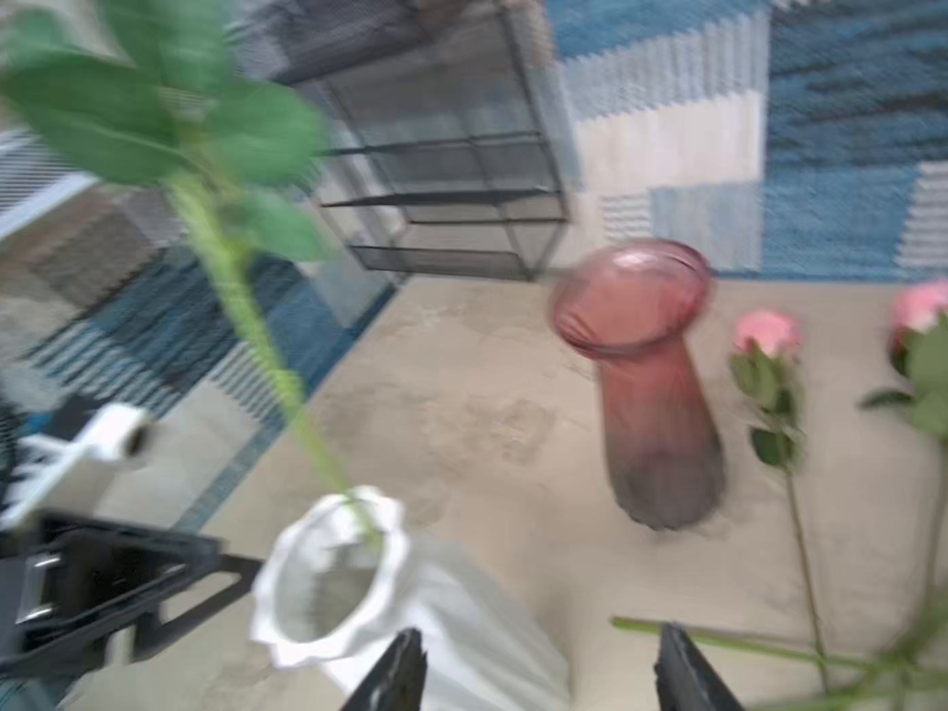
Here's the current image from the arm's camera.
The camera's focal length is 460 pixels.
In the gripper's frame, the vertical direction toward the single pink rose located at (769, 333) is down.
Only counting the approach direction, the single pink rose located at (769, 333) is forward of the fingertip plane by 14.4 in.
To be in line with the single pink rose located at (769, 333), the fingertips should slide 9.0 in to the right.
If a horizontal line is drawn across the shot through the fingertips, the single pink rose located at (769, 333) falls above it.
